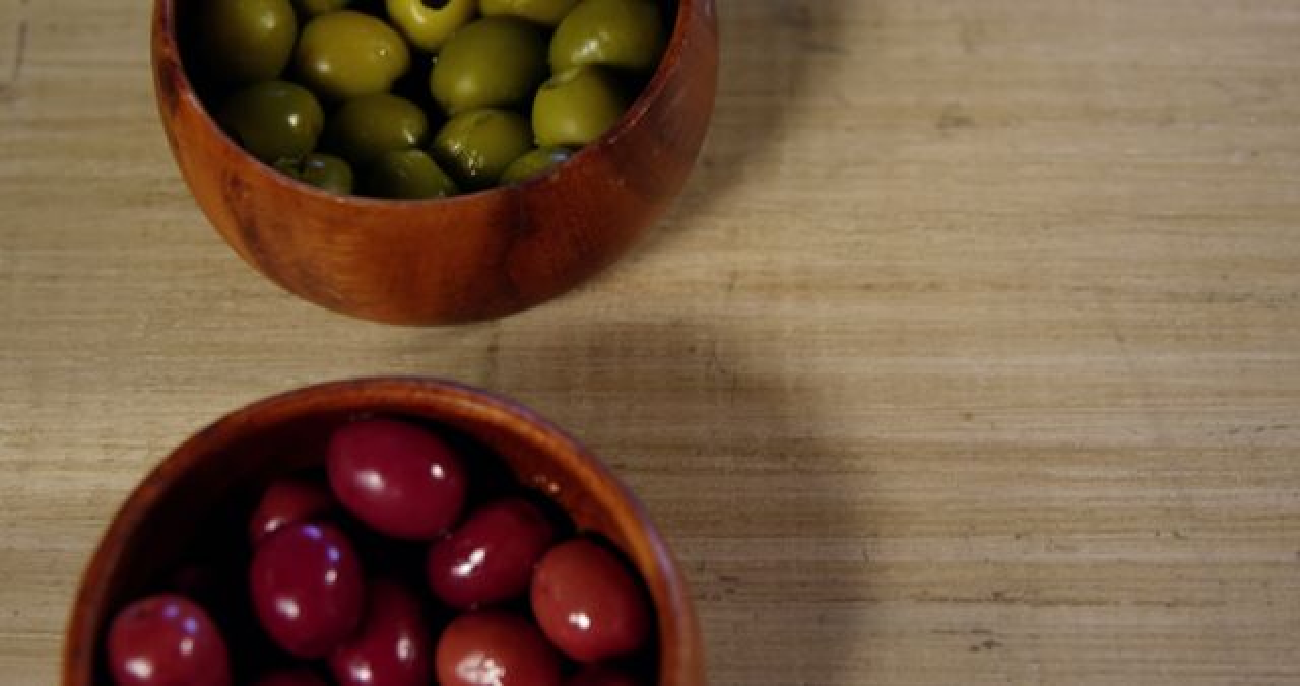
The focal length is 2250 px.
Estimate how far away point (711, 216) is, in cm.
43.1
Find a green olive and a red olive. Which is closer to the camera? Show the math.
Green olive: pixel (488, 65), depth ≈ 40.1 cm
Red olive: pixel (397, 477), depth ≈ 34.4 cm
Comparison: 34.4 < 40.1
Answer: red olive
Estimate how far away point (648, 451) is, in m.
0.401
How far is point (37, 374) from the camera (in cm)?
41.0
